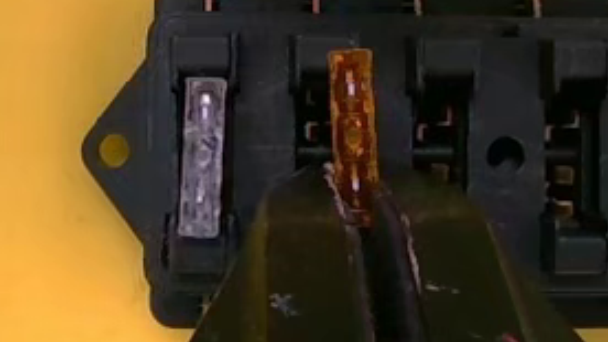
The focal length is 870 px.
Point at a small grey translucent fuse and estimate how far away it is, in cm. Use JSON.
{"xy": [201, 155], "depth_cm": 10.0}
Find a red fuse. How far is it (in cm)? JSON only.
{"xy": [349, 67], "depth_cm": 9.7}
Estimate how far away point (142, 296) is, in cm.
12.4
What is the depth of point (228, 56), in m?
0.102
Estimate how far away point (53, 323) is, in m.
0.122
